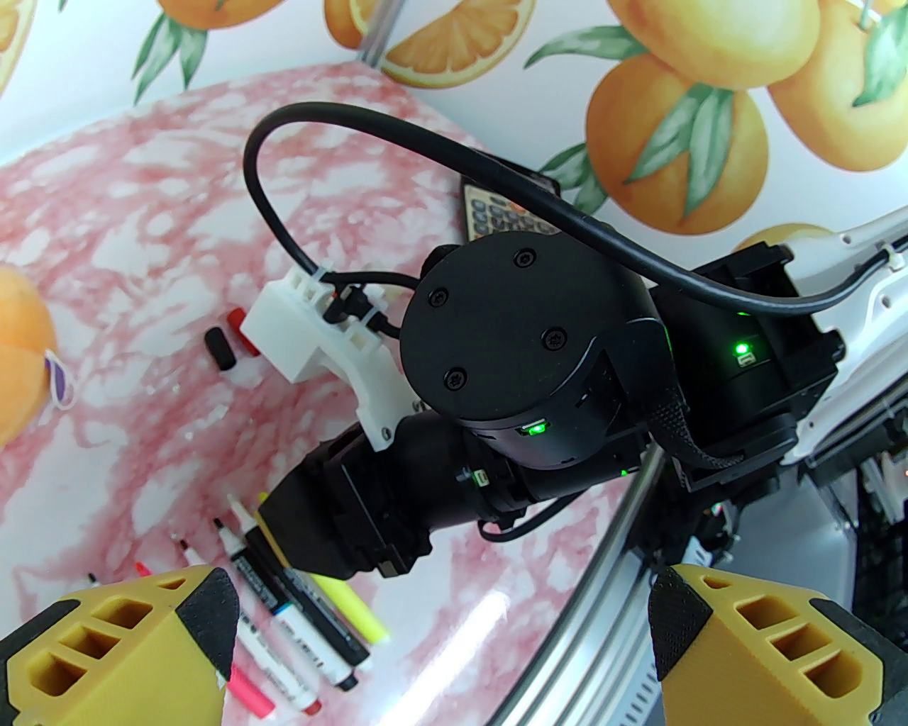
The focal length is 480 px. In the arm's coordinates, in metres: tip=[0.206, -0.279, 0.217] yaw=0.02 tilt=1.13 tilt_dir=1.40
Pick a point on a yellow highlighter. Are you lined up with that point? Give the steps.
Yellow highlighter: at (345, 598)
Spot straight below the gripper: (295, 627)
Error right in the image ≈ 0.030 m
Error up in the image ≈ 0.022 m
Image right, in the arm's axes = (cos(yaw), sin(yaw)) = (cos(0.02), sin(0.02)) = (1.000, 0.020)
Image up, in the arm's axes = (-sin(yaw), cos(yaw)) = (-0.020, 1.000)
Move = error right * image right + error up * image up = 0.030 * (1.000, 0.020) + 0.022 * (-0.020, 1.000) = (0.030, 0.023) m
New position = tip + move = (0.206, -0.279) + (0.030, 0.023) = (0.236, -0.256) m
Distance to move = sqrt(0.030^2 + 0.023^2) = 0.038 m
Lined up (within 0.02 m)? 0.038 >= 0.02, so no
